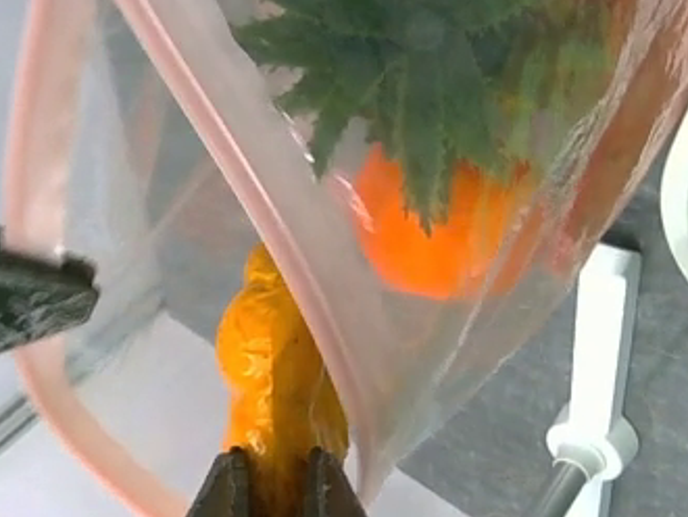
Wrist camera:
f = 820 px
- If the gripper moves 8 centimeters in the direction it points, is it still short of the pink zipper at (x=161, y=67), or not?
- nope
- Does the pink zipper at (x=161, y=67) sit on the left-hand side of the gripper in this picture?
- yep
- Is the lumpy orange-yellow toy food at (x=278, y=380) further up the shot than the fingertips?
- yep
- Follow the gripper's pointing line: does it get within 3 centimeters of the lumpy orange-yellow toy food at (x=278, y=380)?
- yep
